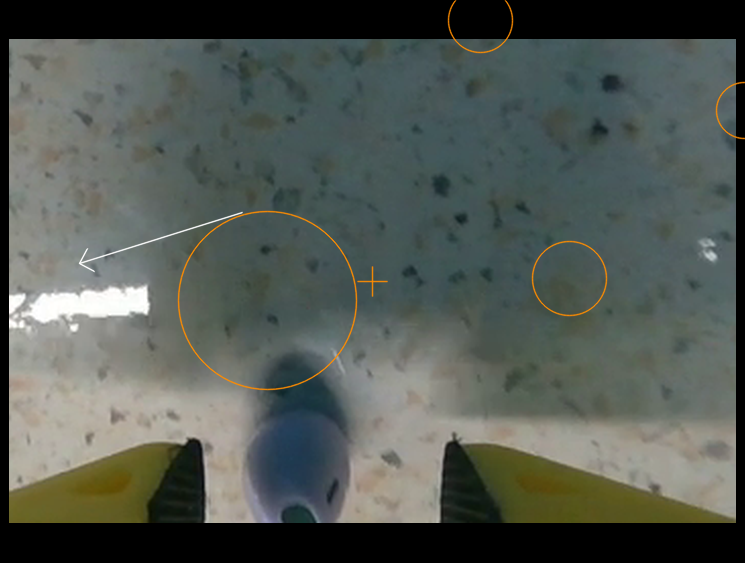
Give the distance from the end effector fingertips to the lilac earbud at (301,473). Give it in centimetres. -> about 0.5 centimetres
